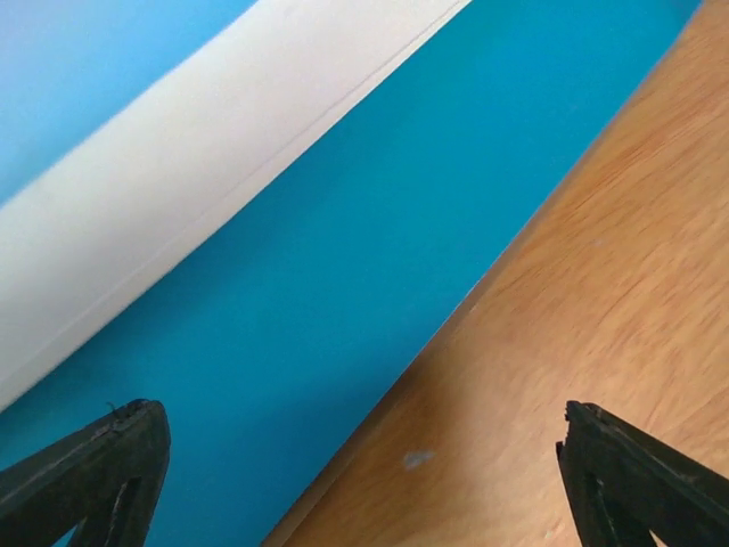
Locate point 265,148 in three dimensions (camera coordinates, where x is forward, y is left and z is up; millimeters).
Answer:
(145, 31, 40)

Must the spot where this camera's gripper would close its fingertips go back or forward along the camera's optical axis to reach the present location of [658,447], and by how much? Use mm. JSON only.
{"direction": "back", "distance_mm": 24}

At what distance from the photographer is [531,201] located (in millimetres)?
146

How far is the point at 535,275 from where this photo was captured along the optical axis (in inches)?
5.64

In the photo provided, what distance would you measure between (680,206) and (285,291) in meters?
0.14

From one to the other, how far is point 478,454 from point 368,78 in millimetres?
126

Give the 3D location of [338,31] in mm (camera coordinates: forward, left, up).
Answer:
(154, 8, 83)

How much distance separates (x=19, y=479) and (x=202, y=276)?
8.1 centimetres

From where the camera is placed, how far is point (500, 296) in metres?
0.14

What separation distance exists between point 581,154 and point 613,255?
0.04 m

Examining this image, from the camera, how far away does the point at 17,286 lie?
0.13 m

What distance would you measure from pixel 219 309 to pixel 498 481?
0.320 feet

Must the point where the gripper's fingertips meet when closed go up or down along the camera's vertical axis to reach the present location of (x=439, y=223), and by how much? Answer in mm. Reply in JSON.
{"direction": "up", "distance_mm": 49}

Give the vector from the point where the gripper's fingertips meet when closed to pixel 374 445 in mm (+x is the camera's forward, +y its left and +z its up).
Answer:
(36, -3, -18)

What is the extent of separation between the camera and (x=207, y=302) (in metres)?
0.14

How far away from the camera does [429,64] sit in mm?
153

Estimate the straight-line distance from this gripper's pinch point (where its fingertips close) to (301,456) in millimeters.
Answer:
42

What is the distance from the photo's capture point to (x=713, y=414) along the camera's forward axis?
0.448ft

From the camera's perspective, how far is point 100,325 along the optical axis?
0.13 m

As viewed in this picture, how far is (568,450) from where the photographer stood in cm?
9.1

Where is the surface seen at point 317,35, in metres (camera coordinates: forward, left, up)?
(0.153, 0.015, 0.081)

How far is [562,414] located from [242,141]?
132 millimetres
